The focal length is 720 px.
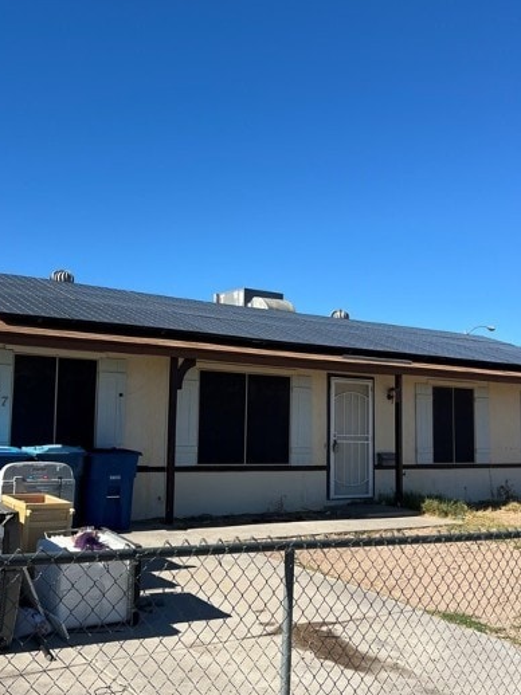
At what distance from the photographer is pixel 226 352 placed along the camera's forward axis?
1099 cm

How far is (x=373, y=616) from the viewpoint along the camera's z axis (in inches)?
254

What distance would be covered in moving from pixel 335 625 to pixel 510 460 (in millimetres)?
11015

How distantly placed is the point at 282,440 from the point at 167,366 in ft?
8.47

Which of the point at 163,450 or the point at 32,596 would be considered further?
the point at 163,450

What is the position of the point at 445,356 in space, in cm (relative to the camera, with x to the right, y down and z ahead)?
(392, 20, 1545)

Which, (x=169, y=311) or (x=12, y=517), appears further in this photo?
(x=169, y=311)

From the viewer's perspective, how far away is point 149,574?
24.1 feet

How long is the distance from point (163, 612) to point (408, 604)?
241cm

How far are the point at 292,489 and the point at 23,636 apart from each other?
7620 mm

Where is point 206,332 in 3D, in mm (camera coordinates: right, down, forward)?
(-902, -249, 11894)

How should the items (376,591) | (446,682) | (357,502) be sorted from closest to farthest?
(446,682) → (376,591) → (357,502)

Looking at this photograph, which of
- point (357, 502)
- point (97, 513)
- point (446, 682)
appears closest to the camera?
point (446, 682)

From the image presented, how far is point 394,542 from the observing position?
368 cm

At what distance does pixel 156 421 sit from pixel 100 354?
1.40 m

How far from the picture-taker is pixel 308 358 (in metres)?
12.2

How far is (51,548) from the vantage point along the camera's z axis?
5999 millimetres

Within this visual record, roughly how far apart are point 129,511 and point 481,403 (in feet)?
28.9

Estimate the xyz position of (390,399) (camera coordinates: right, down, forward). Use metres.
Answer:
(2.52, 1.01, 14.09)

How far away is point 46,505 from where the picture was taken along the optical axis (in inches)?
257

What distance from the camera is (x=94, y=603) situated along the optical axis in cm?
556

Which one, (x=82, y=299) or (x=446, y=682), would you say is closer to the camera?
(x=446, y=682)

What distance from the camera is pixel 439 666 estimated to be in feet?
17.2
